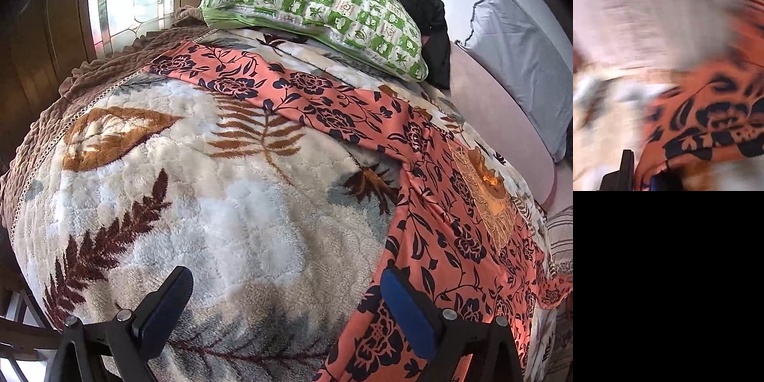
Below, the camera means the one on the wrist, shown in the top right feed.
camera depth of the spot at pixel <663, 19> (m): 0.22
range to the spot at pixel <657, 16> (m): 0.22
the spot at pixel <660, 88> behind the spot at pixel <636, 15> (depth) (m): 0.06
